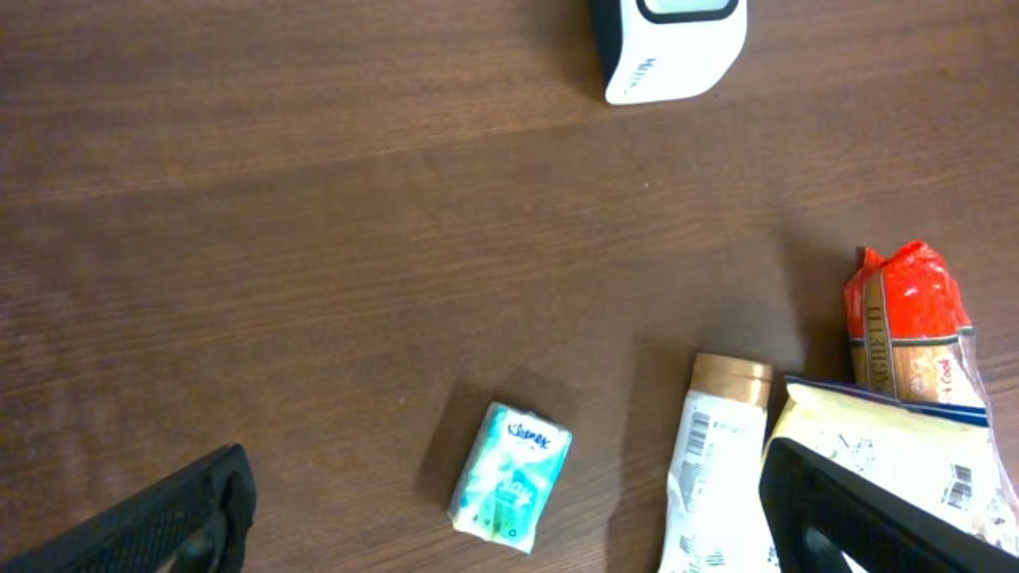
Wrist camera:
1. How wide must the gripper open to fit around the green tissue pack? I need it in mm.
52 mm or so.
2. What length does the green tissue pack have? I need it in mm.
77 mm end to end.
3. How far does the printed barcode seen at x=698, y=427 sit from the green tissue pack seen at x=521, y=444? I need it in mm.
About 119 mm, straight-line.
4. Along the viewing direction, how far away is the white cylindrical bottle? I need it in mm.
Depth: 322 mm.
